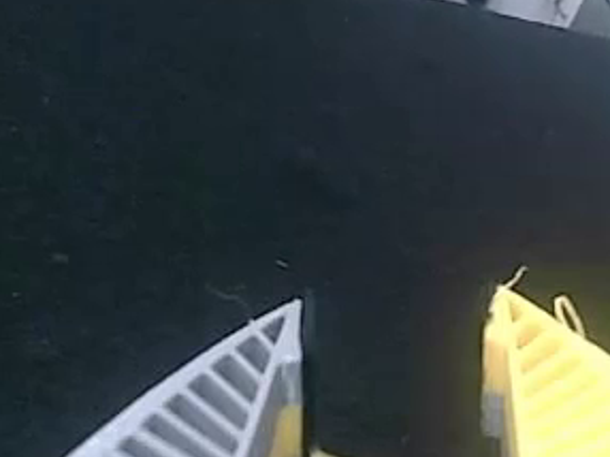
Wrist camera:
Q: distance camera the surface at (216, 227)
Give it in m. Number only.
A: 0.31
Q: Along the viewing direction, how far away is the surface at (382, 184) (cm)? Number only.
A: 35
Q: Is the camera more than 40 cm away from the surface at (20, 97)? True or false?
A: false
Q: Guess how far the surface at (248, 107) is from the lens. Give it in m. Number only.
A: 0.36
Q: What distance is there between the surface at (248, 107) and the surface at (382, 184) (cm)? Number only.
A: 6
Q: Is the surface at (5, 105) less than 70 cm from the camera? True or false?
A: true
